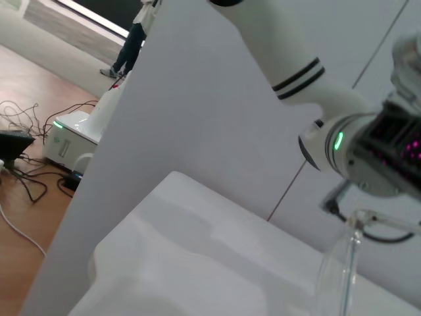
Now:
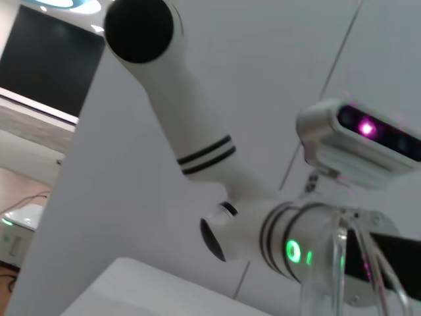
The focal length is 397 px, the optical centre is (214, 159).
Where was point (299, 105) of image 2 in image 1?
[359, 50]
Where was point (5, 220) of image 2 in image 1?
[56, 123]
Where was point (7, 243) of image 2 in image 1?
[57, 144]
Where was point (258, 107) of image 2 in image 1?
[318, 47]
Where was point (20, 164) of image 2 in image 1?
[66, 70]
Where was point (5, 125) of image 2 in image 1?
[52, 28]
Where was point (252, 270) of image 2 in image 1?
[288, 198]
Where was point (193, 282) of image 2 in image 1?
[234, 201]
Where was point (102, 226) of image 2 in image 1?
[159, 142]
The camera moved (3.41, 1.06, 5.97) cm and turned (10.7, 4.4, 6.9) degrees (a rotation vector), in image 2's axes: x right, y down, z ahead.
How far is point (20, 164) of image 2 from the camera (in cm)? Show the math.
Same point in image 1: (66, 70)
Lens distortion: small
Corrected for the turn = (66, 70) rotated by (-10.7, -4.4, -6.9) degrees = (28, 164)
Shift in x = 28 - 20 = 8 px, too small to triangulate
Estimated depth ≈ 339.0 cm
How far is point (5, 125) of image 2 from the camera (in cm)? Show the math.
Same point in image 1: (52, 28)
Lens distortion: small
Corrected for the turn = (52, 28) rotated by (-10.7, -4.4, -6.9) degrees = (12, 125)
Shift in x = 12 - 5 = 7 px, too small to triangulate
Estimated depth ≈ 411.2 cm
